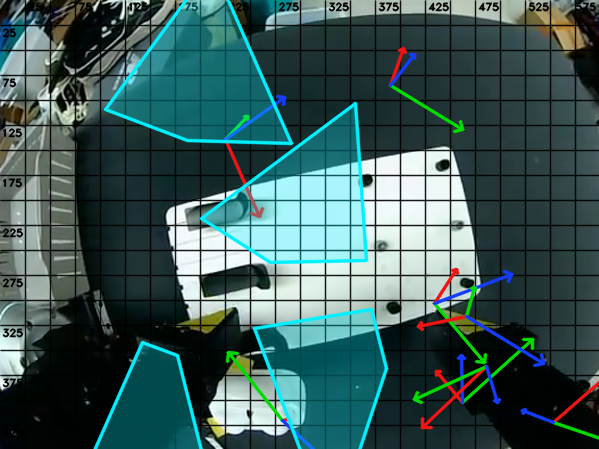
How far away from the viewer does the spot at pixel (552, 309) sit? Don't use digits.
Twenty-two centimetres
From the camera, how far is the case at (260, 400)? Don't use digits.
Ten centimetres
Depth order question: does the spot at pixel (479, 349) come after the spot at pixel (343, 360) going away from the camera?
No
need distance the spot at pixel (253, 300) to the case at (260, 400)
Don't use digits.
Fifteen centimetres
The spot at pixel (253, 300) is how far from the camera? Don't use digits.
Twenty-four centimetres
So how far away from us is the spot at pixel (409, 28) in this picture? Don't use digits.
Twenty-four centimetres
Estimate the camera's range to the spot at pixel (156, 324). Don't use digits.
Twenty-six centimetres
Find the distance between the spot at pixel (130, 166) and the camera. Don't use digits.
Twenty-seven centimetres
